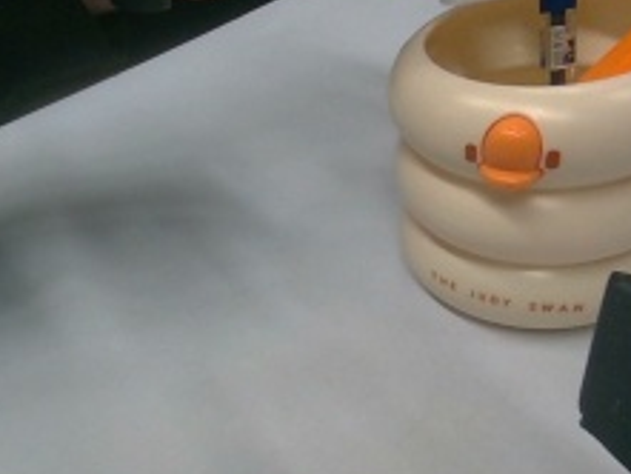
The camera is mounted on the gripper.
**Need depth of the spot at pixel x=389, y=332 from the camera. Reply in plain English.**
259 millimetres.

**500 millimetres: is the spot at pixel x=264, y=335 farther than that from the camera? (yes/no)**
no

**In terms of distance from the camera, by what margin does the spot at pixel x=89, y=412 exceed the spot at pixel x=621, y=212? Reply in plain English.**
36 millimetres.

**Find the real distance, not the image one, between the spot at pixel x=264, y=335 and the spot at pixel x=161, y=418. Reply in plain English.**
Around 56 millimetres, point to point.

